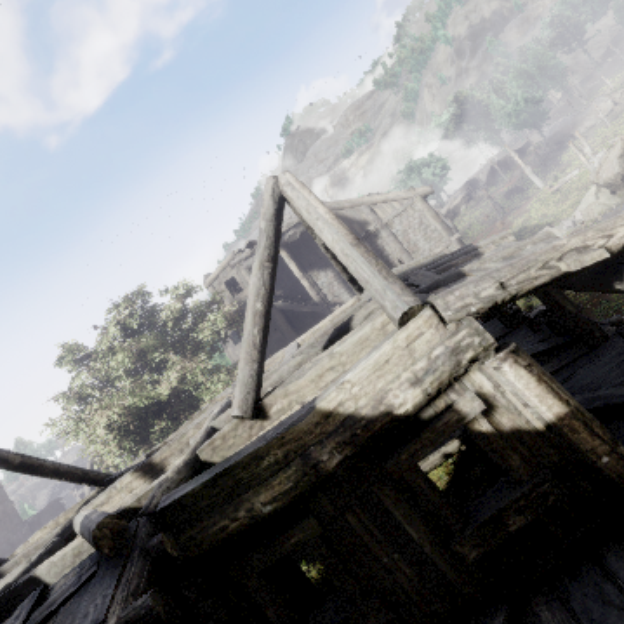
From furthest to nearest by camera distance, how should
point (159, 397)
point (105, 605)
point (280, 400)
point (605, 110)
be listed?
point (605, 110)
point (159, 397)
point (280, 400)
point (105, 605)

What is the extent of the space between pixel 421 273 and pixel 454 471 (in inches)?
285

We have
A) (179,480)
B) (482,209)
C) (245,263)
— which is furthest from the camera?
(482,209)

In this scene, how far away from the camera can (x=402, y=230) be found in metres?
30.7

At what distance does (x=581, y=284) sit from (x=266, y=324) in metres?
4.81

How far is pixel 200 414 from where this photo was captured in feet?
53.0

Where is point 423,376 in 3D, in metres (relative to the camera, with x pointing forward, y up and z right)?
(6.87, -0.71, 1.23)

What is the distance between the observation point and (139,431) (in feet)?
80.9

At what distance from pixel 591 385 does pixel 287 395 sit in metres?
5.10

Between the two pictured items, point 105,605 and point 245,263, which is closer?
point 105,605

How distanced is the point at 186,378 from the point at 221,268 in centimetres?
853

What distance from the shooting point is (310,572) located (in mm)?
16845

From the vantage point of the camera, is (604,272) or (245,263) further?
(245,263)

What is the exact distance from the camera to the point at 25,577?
9965 mm

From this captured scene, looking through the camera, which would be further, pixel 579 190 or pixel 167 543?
pixel 579 190

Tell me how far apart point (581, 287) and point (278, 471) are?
4.88 m

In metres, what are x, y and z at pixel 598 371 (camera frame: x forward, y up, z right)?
(10.60, -0.94, 4.81)

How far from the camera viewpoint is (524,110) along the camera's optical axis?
75.1 m

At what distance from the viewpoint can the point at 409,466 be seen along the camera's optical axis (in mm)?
6909

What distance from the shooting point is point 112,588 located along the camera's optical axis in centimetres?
609

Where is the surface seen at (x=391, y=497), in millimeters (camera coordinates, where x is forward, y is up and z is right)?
(7085, -2161, 877)

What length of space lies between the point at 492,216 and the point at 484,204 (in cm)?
1224

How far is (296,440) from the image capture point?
23.2 feet
